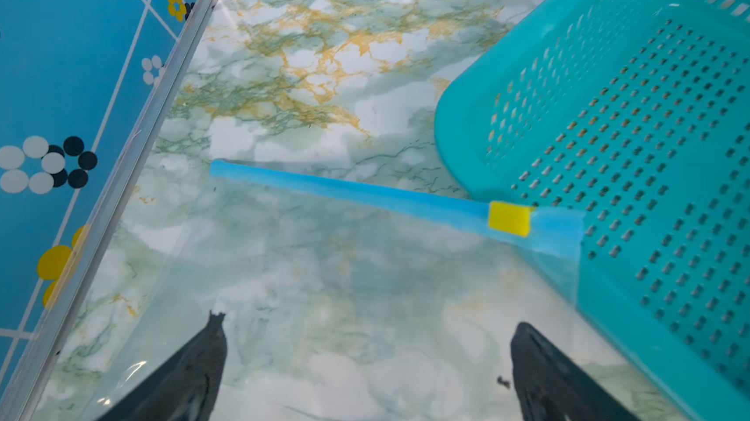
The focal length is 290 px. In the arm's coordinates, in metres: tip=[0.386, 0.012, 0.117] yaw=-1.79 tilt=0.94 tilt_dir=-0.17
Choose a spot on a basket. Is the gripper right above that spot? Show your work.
Basket: at (608, 115)
Where the gripper would land: (374, 335)
Offset right in the picture ≈ 0.198 m
Offset up in the picture ≈ 0.151 m
Picture right, in the arm's axes = (cos(yaw), sin(yaw)) = (cos(-1.79), sin(-1.79)) = (-0.217, -0.976)
Picture up, in the arm's axes = (-sin(yaw), cos(yaw)) = (0.976, -0.217)
Move = offset right · picture right + offset up · picture up = 0.198 · (-0.217, -0.976) + 0.151 · (0.976, -0.217) = (0.104, -0.226) m
Goal = tip + move = (0.386, 0.012) + (0.104, -0.226) = (0.490, -0.214) m
Distance to move = √(0.104² + (-0.226)²) = 0.249 m
Lined up (within 0.02 m)? 0.249 ≥ 0.02, so no
